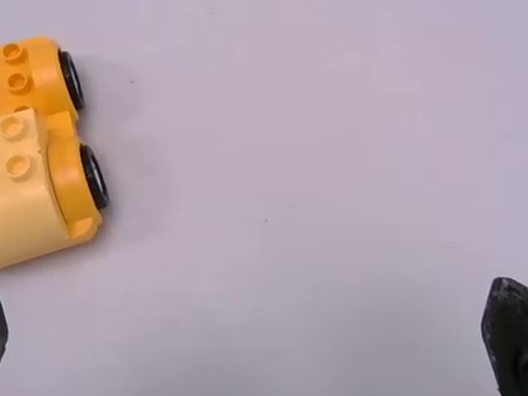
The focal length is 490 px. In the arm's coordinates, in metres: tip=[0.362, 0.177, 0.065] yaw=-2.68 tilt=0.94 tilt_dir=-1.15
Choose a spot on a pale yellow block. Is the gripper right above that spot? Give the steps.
Pale yellow block: at (10, 222)
Going straight down, the gripper lands at: (230, 346)
Error right in the picture ≈ -0.077 m
Error up in the picture ≈ 0.036 m
Picture right, in the arm's axes = (cos(yaw), sin(yaw)) = (cos(-2.68), sin(-2.68)) = (-0.895, -0.445)
Picture up, in the arm's axes = (-sin(yaw), cos(yaw)) = (0.445, -0.895)
Move = error right × picture right + error up × picture up = -0.077 × (-0.895, -0.445) + 0.036 × (0.445, -0.895) = (0.085, 0.002) m
Target = tip + move = (0.362, 0.177) + (0.085, 0.002) = (0.447, 0.179) m
Length of the move = √(0.085² + 0.002²) = 0.085 m
Lined up (within 0.02 m)? 0.085 ≥ 0.02, so no
